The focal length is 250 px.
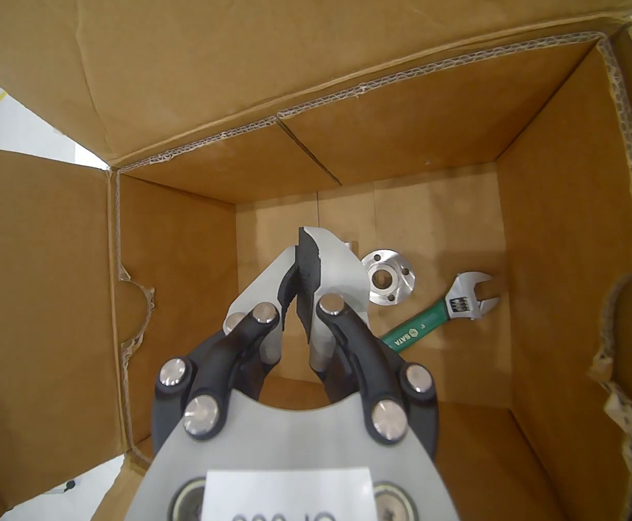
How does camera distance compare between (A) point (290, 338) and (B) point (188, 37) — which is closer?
(B) point (188, 37)

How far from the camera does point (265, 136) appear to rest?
0.497 feet

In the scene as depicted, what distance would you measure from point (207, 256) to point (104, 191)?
0.115 meters

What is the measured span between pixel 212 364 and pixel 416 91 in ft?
0.478

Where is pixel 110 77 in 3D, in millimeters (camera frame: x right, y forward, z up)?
(-104, 108, 93)

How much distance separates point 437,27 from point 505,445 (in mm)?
272

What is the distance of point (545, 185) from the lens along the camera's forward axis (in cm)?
14.8

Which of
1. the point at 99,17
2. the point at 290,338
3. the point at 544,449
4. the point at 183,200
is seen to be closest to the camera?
the point at 99,17

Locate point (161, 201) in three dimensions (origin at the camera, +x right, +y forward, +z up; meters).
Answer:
(-0.142, 0.215, 0.054)

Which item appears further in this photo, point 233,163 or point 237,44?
point 233,163

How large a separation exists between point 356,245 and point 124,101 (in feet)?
0.747

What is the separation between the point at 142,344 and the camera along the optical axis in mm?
198

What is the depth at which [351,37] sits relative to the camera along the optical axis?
0.094 meters

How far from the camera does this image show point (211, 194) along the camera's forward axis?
0.861 ft

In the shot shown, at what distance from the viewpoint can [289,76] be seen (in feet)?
0.365

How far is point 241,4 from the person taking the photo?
0.271ft

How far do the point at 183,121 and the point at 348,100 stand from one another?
0.321ft

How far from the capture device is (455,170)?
0.237m

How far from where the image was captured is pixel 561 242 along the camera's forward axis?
0.458 feet

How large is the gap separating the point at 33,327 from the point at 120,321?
5.3cm

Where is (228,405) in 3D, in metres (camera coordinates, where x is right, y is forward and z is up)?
(-0.022, 0.061, -0.036)

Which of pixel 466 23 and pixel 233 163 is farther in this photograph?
pixel 233 163

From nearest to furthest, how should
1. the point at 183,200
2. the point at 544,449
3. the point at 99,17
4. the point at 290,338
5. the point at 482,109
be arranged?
the point at 99,17
the point at 482,109
the point at 544,449
the point at 183,200
the point at 290,338
